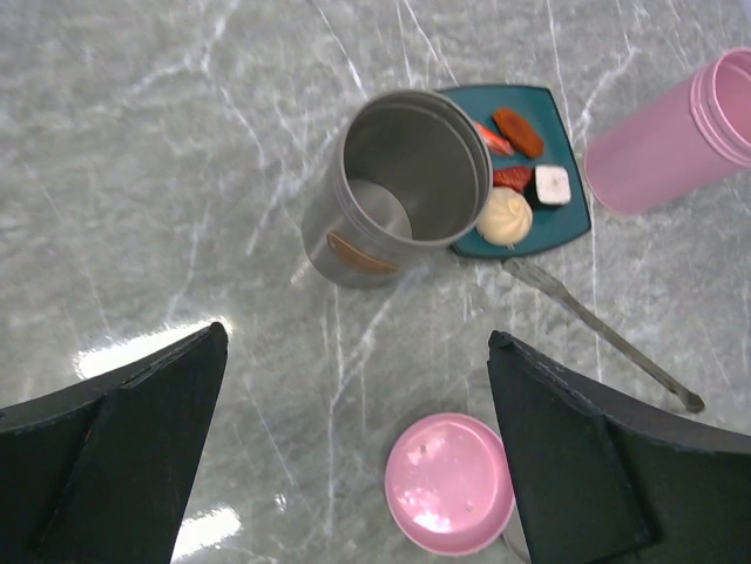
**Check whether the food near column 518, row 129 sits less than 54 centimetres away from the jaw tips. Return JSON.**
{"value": true}

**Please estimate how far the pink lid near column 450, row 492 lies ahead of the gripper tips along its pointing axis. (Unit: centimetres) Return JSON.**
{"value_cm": 3.5}

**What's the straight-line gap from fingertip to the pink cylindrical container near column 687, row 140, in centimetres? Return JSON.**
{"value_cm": 42.0}

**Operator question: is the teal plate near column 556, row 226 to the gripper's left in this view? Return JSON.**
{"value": false}

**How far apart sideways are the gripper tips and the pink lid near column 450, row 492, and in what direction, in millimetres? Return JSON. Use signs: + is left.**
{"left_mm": -72}

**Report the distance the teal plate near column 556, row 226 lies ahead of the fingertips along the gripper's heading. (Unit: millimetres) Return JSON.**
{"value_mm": 276}

